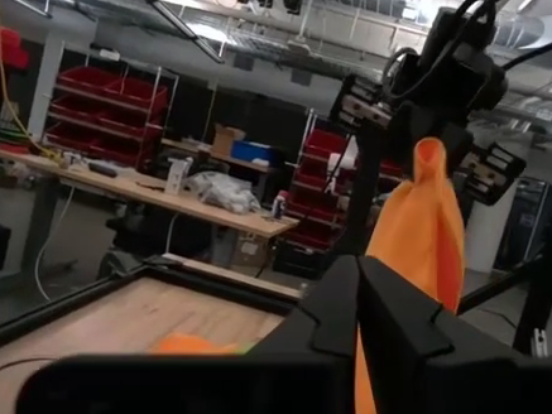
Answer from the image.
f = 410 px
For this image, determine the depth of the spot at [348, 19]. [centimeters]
398.5 cm.
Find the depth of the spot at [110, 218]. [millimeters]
2658 mm.
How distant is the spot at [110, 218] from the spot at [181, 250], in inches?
20.5 in.
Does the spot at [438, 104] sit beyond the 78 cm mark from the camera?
Nope.
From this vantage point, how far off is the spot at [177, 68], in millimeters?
4657 mm.
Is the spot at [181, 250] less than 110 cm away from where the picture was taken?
Nope.
